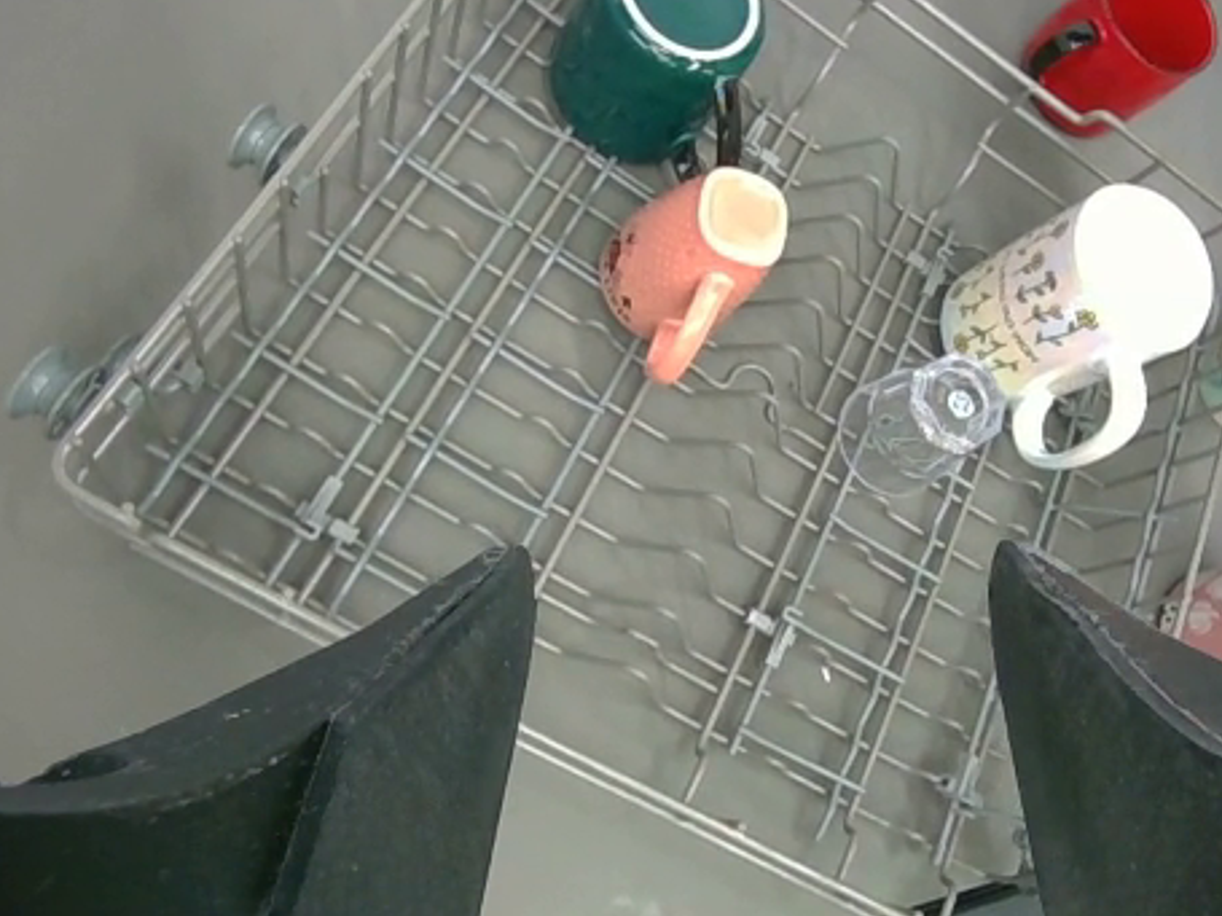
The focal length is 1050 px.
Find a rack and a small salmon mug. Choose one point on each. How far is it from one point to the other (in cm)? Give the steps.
Rack: pixel (390, 385), depth ≈ 47.6 cm
Small salmon mug: pixel (699, 245), depth ≈ 44.9 cm
Difference across the image ≈ 15.3 cm
Depth difference = 47.6 − 44.9 = 2.7 cm
Total distance = √(difference across the image² + depth difference²) = √(15.3² + 2.7²) = 15.5 cm
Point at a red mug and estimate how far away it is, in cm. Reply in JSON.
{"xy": [1134, 30], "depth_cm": 66.4}
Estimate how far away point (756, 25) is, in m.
0.488
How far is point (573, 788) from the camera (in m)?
0.464
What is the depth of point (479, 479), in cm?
47.6
